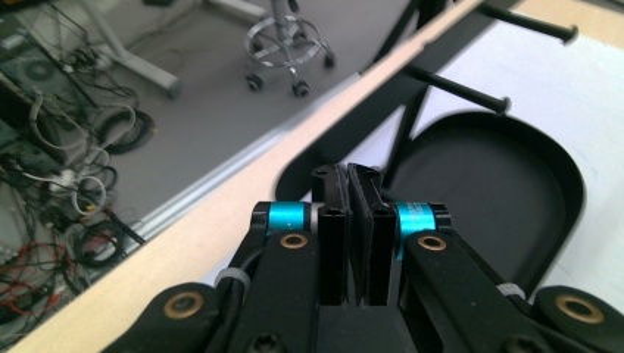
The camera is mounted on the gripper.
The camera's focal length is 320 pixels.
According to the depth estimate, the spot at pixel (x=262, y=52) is 1.452 m from the camera.
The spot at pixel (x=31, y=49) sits 1.059 m from the camera.
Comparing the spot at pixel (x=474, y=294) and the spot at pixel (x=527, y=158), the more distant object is the spot at pixel (x=527, y=158).
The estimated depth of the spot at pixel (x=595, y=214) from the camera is 0.293 m.
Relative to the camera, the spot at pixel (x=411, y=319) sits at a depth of 0.072 m.
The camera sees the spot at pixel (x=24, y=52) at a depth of 1.048 m.
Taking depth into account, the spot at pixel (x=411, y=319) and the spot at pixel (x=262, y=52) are 1.525 m apart.
